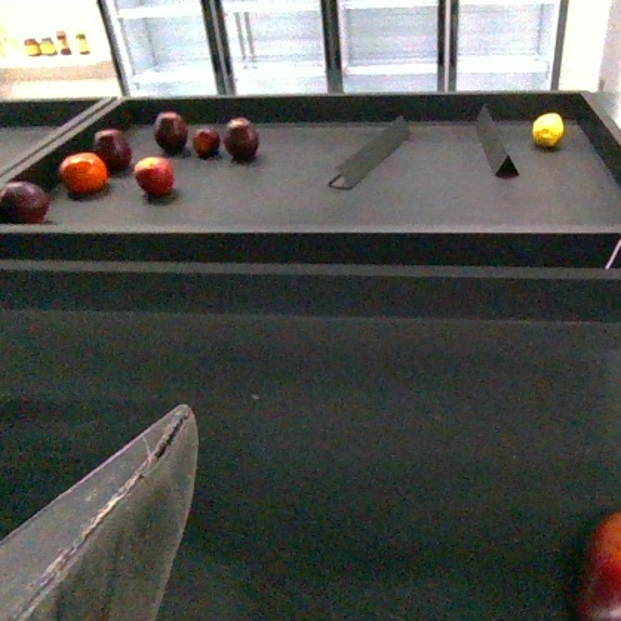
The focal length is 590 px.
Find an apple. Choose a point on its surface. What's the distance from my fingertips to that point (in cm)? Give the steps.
Where the fingertips would meet: pixel (436, 431), depth ≈ 10.0 cm
Apple: pixel (154, 172), depth ≈ 114.2 cm
Forward = object depth - fingertip depth = 114.2 - 10.0 = 104.2 cm
Right of the fingertips ≈ -46.5 cm
Down from the fingertips ≈ -26.8 cm
Distance = sqrt(forward^2 + right^2 + down^2) = sqrt(104.2^2 + (-46.5)^2 + (-26.8)^2) = 117.2 cm
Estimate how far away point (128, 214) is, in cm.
109.3
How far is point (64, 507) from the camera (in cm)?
7.1
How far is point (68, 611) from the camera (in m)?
0.065
